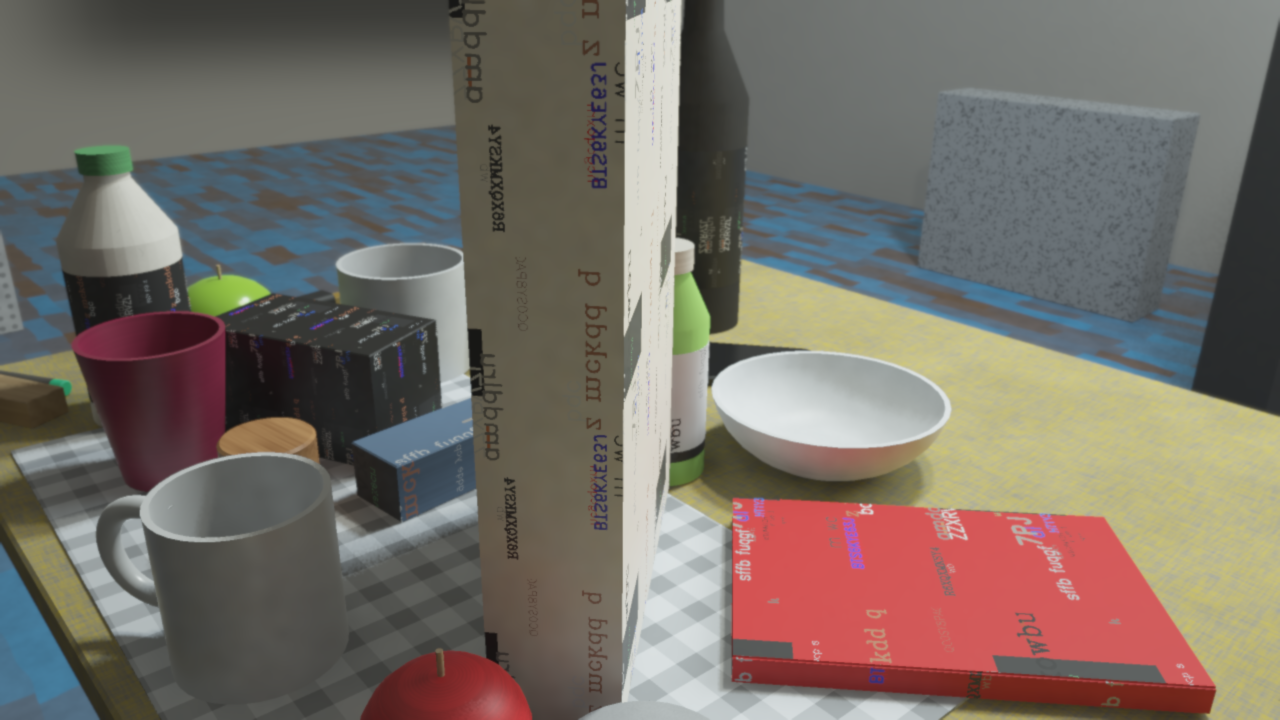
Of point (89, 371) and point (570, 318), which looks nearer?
point (570, 318)

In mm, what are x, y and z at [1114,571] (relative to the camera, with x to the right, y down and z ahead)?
(229, 102, 484)

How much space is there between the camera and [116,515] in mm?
428

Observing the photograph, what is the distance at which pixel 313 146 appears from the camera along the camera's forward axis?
503.4 cm

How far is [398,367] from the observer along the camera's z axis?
1.951 ft

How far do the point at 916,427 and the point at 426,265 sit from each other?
15.07 inches

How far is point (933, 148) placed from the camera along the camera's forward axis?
9.938 ft

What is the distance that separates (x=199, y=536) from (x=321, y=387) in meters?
0.158

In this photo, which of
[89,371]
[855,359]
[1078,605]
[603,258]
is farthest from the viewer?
[855,359]

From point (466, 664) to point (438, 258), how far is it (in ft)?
1.504

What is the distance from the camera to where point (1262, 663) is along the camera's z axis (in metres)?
0.445

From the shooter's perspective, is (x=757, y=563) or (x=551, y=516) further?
(x=757, y=563)

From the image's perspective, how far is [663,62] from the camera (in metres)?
0.416

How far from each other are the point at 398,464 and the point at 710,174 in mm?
361

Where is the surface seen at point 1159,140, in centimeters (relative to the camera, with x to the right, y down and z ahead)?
(132.2, -55.9, 254.5)

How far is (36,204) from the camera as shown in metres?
3.831

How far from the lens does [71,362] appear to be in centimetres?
75.3
